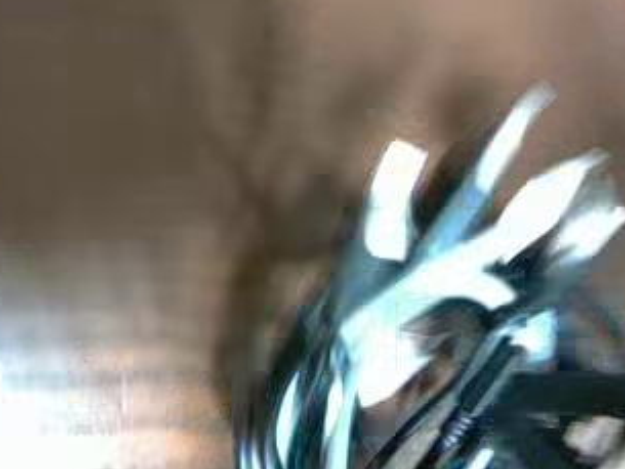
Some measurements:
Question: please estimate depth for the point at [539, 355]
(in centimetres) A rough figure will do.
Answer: about 17 centimetres

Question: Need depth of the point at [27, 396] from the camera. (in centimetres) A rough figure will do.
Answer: about 13 centimetres

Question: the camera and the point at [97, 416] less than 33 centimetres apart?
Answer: yes

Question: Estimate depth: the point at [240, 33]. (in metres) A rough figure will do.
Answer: about 0.14 metres

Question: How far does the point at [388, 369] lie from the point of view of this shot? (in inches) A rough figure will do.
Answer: about 7 inches

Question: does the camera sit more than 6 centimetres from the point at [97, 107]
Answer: yes

